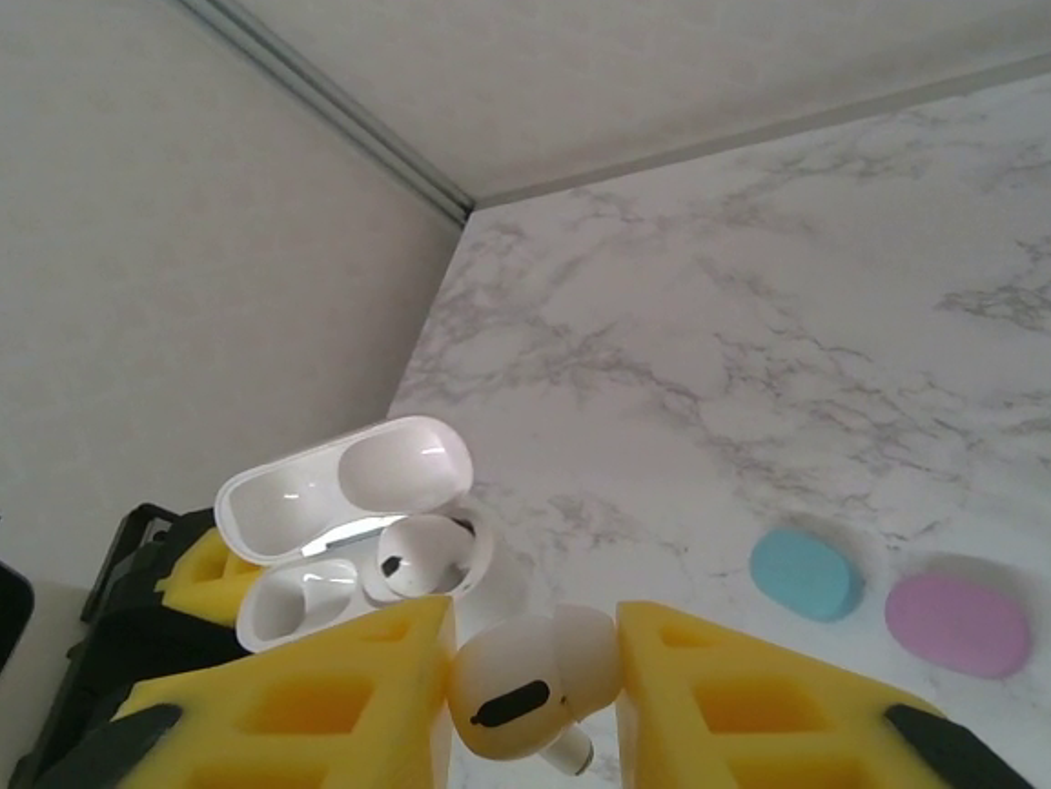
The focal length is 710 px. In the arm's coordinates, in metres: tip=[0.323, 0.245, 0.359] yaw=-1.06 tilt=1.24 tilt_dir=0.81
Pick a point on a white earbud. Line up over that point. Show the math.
White earbud: pixel (534, 675)
Where the gripper would land: (542, 622)
Error right in the image ≈ 0.002 m
Error up in the image ≈ -0.008 m
Image right, in the arm's axes = (cos(yaw), sin(yaw)) = (cos(-1.06), sin(-1.06)) = (0.489, -0.872)
Image up, in the arm's axes = (-sin(yaw), cos(yaw)) = (0.872, 0.489)
Move = error right · image right + error up · image up = 0.002 · (0.489, -0.872) + (-0.008) · (0.872, 0.489) = (-0.006, -0.006) m
Target = tip + move = (0.323, 0.245) + (-0.006, -0.006) = (0.317, 0.239) m
Length of the move = √((-0.006)² + (-0.006)²) = 0.008 m
Lined up to begin with (within 0.02 m)? 0.008 < 0.02, so yes
